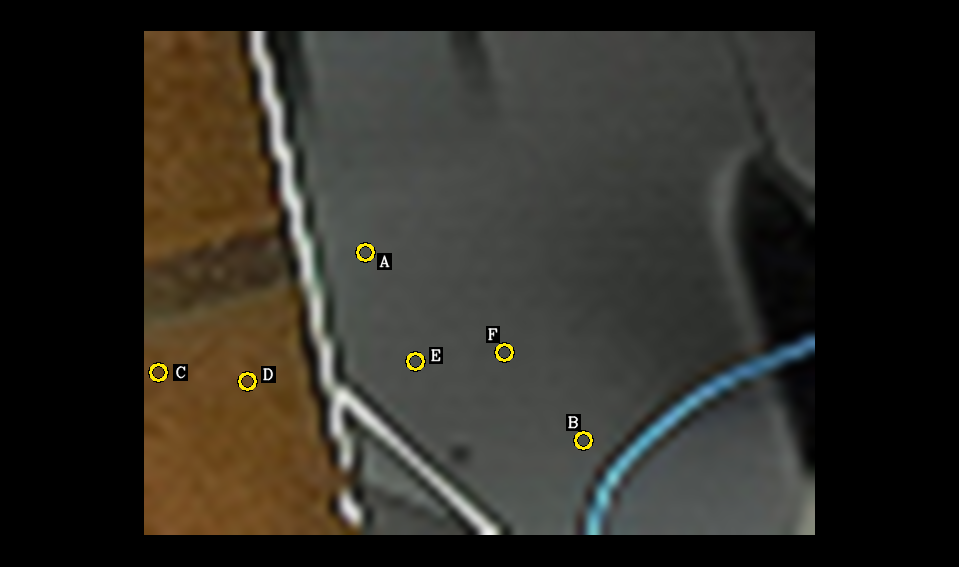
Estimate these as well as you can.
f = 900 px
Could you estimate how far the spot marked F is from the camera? I'd estimate 405 millimetres.
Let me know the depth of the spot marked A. 416 millimetres.
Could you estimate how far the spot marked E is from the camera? About 406 millimetres.
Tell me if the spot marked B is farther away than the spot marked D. No.
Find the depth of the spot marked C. Estimated at 717 millimetres.
